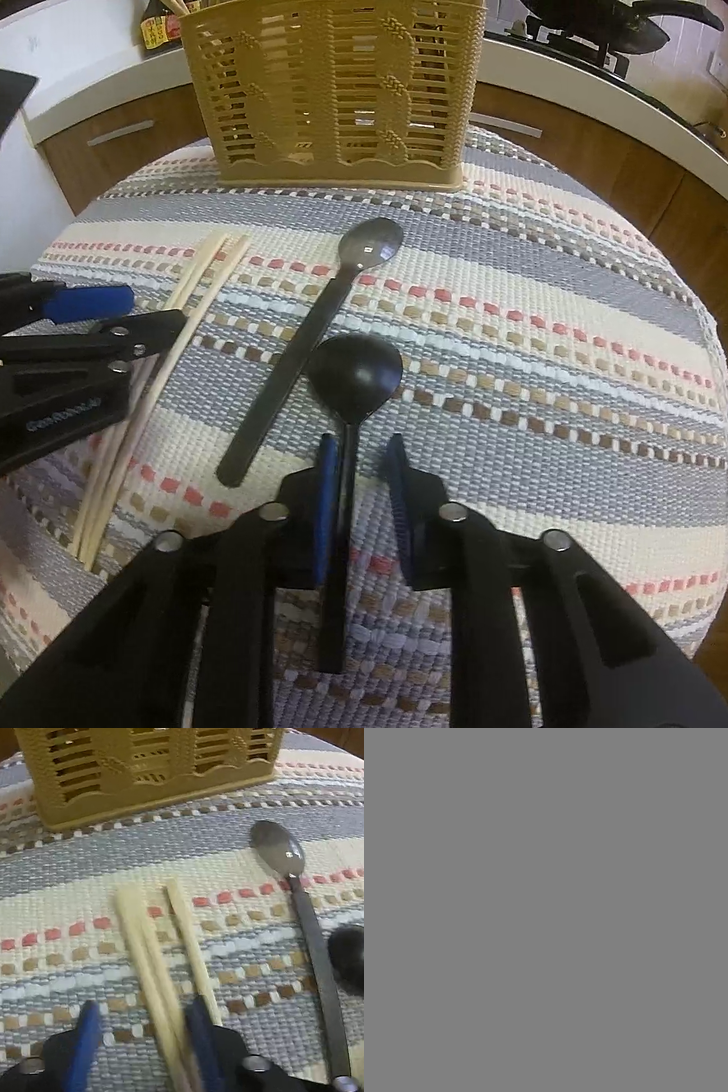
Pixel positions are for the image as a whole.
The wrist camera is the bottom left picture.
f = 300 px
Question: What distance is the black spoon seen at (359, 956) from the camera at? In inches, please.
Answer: 5.5 inches.

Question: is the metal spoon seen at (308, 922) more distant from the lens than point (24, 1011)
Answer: Yep.

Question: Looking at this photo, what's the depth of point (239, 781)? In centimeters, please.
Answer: 21.2 centimeters.

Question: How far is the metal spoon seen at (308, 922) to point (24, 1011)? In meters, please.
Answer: 0.150 meters.

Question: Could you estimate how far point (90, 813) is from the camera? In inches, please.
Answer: 7.2 inches.

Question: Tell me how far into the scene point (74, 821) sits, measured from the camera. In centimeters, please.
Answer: 18.1 centimeters.

